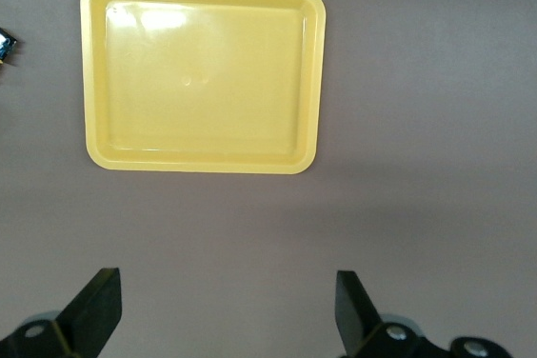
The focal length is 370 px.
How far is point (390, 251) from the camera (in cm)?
61.3
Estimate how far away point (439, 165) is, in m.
0.590
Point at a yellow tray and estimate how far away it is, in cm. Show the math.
Location: (202, 71)
Opposite edges: (84, 72), (320, 80)
Size in the image = √((320 − 84)² + (80 − 72)²) = 236 px
Actual size ≈ 33.1 cm
Depth = focal length × actual size ÷ size in the image = 370 × 33.1 ÷ 236 = 51.9 cm
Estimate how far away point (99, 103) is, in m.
0.528
